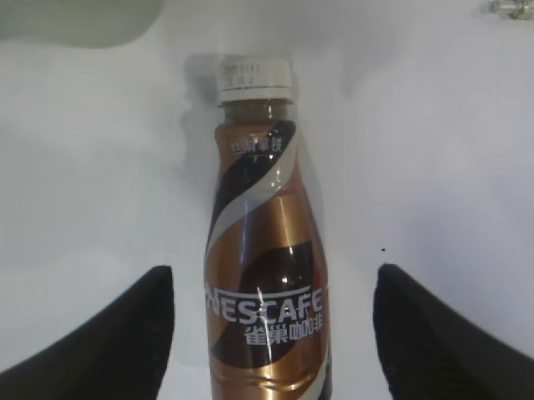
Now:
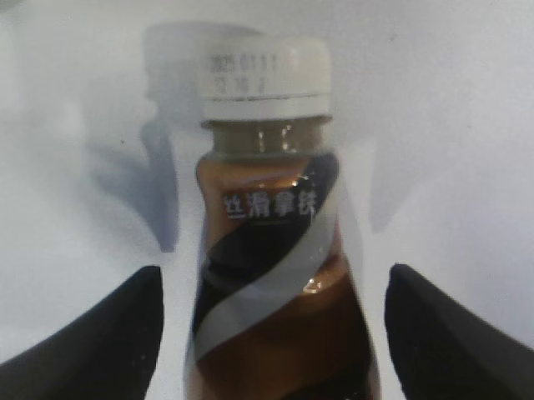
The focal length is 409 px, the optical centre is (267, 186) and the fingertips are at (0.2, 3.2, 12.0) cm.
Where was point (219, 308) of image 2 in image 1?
[226, 209]
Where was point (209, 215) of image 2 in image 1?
[222, 157]
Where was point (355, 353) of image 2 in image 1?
[307, 236]
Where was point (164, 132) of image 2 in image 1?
[195, 119]
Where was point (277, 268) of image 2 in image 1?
[259, 182]
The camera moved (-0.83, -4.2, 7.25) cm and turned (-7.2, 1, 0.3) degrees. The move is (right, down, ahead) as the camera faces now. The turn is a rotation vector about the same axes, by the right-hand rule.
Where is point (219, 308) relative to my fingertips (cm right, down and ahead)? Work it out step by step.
In image 1: (226, 209)
Lens distortion: small
Without the rotation = (226, 209) rotated by (7.2, -1, -0.3) degrees = (219, 158)
Parallax in y = 158 - 308 = -150 px
Pixels from centre = 158 - 186 = -28 px
Depth = (focal length * move down - pixels from centre * move ahead) / parallax = (409 * (-4.2) - (-28) * 7.25) / (-150) = (-1717.8 - (-203)) / (-150) = -1514.8 / (-150) = 10.1 cm
Right of the camera = (x - centre x) * depth / focal length = (219 - 267) * 10.1 / 409 = -1.2 cm
Down from the camera = (y - centre y) * depth / focal length = (308 - 186) * 10.1 / 409 = 3.0 cm
From the fingertips = (right, down, depth) - fingertips = (-1.2, 3.0, 10.1) - (0.2, 3.2, 12.0) = (-1.4, -0.2, -1.9) cm
Between the fingers? yes
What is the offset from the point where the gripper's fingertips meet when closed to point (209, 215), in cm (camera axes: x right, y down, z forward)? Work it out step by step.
In image 1: (222, 157)
Lens distortion: small
Without the rotation = (222, 157) rotated by (7.2, -1, -0.3) degrees = (214, 105)
Parallax in y = 105 - 215 = -110 px
Pixels from centre = 105 - 186 = -81 px
Depth = (focal length * move down - pixels from centre * move ahead) / parallax = (409 * (-4.2) - (-81) * 7.25) / (-110) = (-1717.8 - (-587.25)) / (-110) = -1130.55 / (-110) = 10.3 cm
Right of the camera = (x - centre x) * depth / focal length = (209 - 267) * 10.3 / 409 = -1.5 cm
Down from the camera = (y - centre y) * depth / focal length = (215 - 186) * 10.3 / 409 = 0.7 cm
From the fingertips = (right, down, depth) - fingertips = (-1.5, 0.7, 10.3) - (0.2, 3.2, 12.0) = (-1.7, -2.5, -1.7) cm
Between the fingers? no
